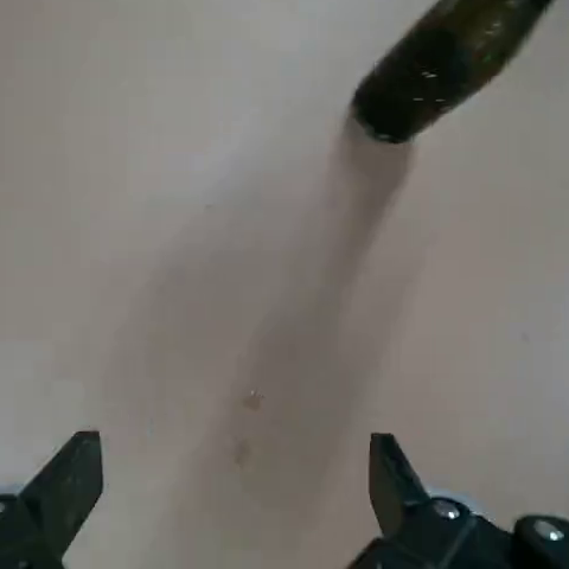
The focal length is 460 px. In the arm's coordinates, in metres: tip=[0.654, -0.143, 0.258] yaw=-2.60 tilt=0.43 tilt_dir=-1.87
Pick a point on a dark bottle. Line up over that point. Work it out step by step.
Dark bottle: at (438, 66)
Where the gripper would land: (163, 392)
Offset right in the picture ≈ 0.218 m
Offset up in the picture ≈ 0.282 m
Picture right, in the arm's axes = (cos(yaw), sin(yaw)) = (cos(-2.60), sin(-2.60)) = (-0.857, -0.516)
Picture up, in the arm's axes = (-sin(yaw), cos(yaw)) = (0.516, -0.857)
Move = offset right · picture right + offset up · picture up = 0.218 · (-0.857, -0.516) + 0.282 · (0.516, -0.857) = (-0.041, -0.354) m
Target = tip + move = (0.654, -0.143) + (-0.041, -0.354) = (0.613, -0.497) m
Distance to move = √((-0.041)² + (-0.354)²) = 0.356 m
Lined up before moving (within 0.02 m)? 0.356 ≥ 0.02, so no
